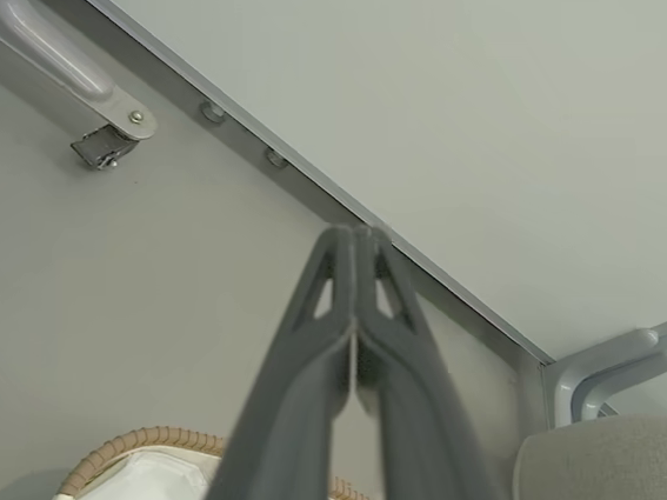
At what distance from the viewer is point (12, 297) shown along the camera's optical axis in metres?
0.508

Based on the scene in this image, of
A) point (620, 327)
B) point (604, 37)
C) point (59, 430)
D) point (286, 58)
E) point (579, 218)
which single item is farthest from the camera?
point (620, 327)

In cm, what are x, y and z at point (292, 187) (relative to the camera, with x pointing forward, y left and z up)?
(83.1, 5.9, 9.3)

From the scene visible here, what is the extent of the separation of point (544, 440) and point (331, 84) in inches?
19.34

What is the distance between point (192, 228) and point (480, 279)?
1.391ft

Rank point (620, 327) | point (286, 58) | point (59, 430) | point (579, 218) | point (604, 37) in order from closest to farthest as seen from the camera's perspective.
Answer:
point (59, 430) < point (604, 37) < point (286, 58) < point (579, 218) < point (620, 327)

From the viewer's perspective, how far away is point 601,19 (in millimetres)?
555

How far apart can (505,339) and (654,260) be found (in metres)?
0.331

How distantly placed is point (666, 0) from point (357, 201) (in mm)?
420

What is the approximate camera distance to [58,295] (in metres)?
0.535

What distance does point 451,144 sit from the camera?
0.689 m

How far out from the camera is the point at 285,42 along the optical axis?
2.074ft

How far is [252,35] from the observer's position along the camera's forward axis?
63.3cm

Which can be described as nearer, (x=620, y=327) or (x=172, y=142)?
(x=172, y=142)

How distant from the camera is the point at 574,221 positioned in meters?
0.740

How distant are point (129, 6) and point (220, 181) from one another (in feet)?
0.765

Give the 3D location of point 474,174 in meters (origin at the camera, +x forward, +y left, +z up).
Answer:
(0.715, -0.178, 0.096)

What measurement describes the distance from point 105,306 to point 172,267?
92 mm

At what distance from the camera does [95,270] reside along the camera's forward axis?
1.876 feet

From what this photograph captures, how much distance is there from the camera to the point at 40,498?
0.457 metres

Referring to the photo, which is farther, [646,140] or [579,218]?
[579,218]

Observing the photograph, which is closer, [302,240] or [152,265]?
[152,265]

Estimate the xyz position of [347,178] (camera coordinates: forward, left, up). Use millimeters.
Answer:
(754, -19, 97)
